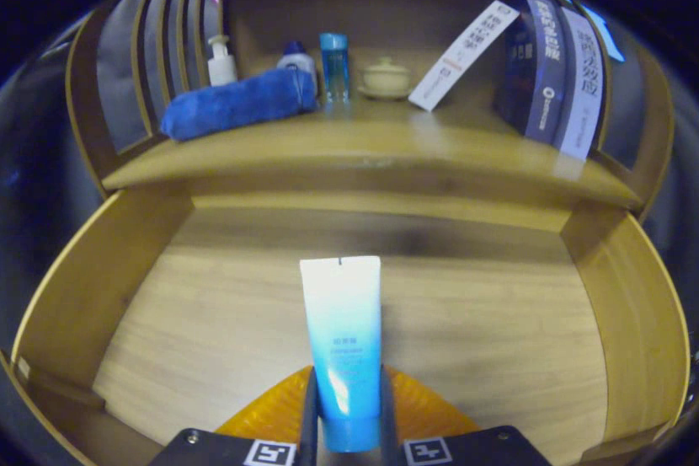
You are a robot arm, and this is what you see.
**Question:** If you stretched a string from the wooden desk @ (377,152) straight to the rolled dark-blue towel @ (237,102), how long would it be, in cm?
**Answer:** 17.5 cm

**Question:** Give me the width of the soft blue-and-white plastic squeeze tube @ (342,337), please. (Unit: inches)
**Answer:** 1.3 in

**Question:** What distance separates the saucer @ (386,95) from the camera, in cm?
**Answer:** 31.7 cm

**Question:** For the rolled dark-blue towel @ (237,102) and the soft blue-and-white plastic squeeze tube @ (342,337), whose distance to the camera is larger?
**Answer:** the rolled dark-blue towel

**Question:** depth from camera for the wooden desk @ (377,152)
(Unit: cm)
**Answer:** 16.3 cm

